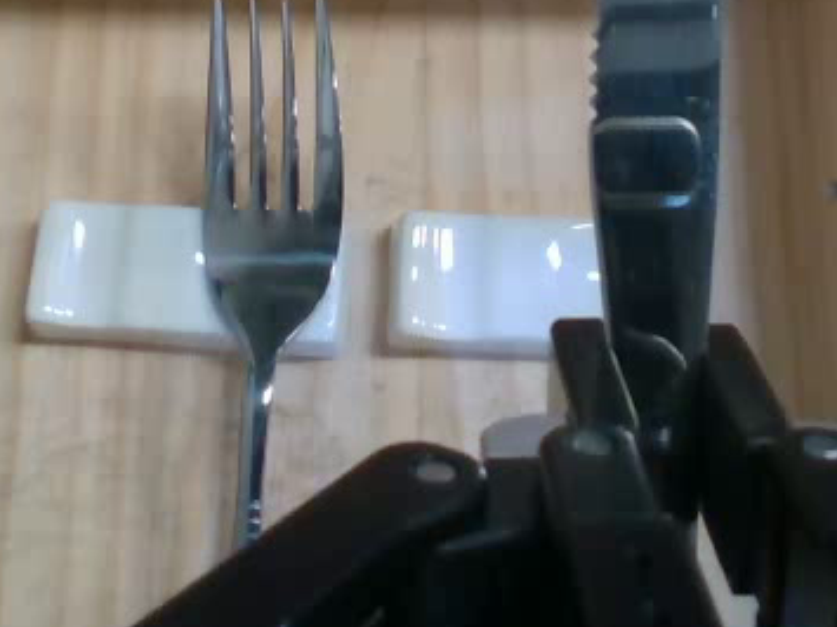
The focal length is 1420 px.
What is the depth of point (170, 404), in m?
0.337
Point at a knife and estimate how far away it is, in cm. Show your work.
Pixel: (654, 137)
Endpoints: (600, 9), (720, 12)
Size in the image = sqrt((720 - 600)^2 + (12 - 9)^2) = 120 px
Physical size: about 1.4 cm
Distance from the camera = focal length * physical size / size in the image = 1420 * 1.4 / 120 = 16.6 cm
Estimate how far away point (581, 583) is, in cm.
11.0
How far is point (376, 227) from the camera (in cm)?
35.2
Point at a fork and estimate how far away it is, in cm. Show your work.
Pixel: (272, 260)
Endpoints: (206, 271), (331, 271)
Size in the image = 331 - 206 = 125 px
Physical size: about 2.9 cm
Distance from the camera = focal length * physical size / size in the image = 1420 * 2.9 / 125 = 32.9 cm
